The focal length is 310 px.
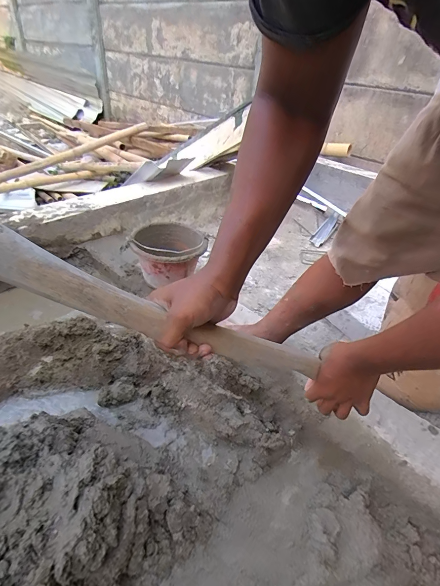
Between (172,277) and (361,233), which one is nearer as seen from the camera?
(361,233)

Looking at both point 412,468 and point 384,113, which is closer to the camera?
point 412,468

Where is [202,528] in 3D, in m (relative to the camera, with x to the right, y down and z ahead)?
(-0.035, 0.467, 0.616)

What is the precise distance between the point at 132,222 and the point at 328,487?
46.31 inches

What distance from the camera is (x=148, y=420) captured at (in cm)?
75.8

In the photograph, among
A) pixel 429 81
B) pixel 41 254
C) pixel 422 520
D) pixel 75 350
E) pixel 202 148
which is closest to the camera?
pixel 41 254

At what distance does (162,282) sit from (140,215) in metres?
0.538

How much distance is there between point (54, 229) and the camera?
3.624 ft

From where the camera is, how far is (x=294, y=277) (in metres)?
1.404

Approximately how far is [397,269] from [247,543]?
59.3 centimetres

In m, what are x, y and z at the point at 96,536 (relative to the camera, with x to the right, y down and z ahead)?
(-0.188, 0.370, 0.468)

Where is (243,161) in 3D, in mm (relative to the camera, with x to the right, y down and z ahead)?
(26, -152, 361)

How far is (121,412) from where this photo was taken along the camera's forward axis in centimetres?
76.2

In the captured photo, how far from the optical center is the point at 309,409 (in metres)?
0.731

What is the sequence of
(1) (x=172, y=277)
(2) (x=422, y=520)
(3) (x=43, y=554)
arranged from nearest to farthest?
(3) (x=43, y=554) → (2) (x=422, y=520) → (1) (x=172, y=277)

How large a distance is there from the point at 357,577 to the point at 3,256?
0.775 metres

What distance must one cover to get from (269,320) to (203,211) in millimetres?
1063

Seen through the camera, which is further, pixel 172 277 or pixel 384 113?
pixel 384 113

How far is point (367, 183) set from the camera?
1916mm

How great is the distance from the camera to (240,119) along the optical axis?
4.865 feet

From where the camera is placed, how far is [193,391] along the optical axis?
0.827m

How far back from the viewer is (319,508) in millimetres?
634

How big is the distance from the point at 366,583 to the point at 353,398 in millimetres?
399
